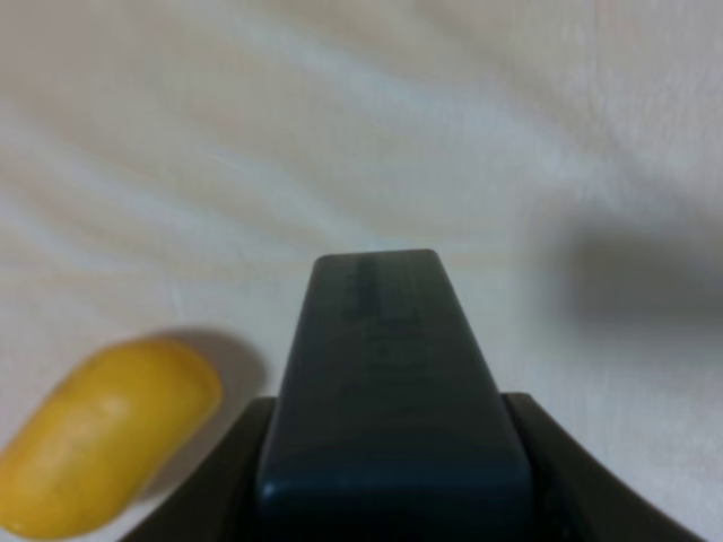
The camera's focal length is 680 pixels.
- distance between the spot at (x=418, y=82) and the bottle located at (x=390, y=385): 22.2cm
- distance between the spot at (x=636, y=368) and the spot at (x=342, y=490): 27.5cm
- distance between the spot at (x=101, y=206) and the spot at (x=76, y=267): 3.3cm
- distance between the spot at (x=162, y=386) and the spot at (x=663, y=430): 23.6cm
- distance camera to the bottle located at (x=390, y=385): 10.6cm
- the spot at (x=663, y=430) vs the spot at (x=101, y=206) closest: the spot at (x=663, y=430)
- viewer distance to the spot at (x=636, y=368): 32.5cm
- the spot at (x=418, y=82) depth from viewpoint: 30.2cm
